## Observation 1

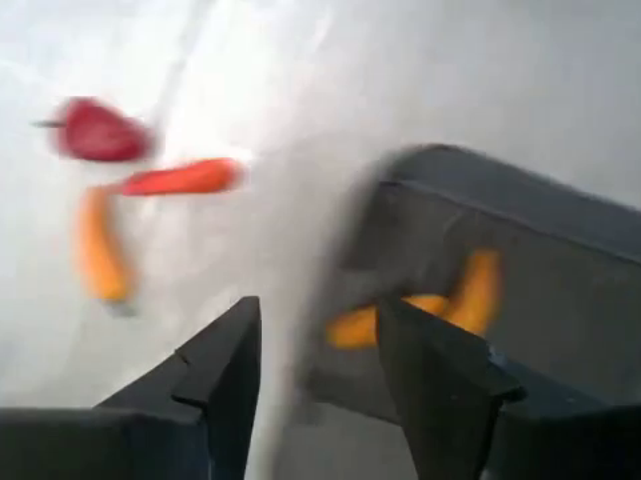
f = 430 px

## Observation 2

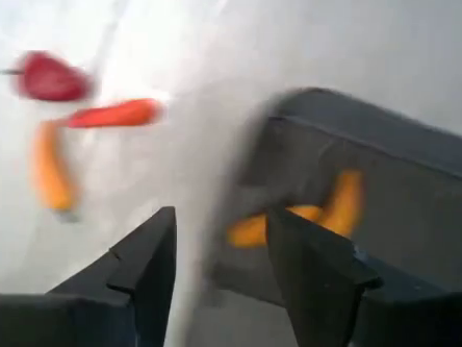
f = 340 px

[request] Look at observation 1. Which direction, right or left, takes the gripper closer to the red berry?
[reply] left
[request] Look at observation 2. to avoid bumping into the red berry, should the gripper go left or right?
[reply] right
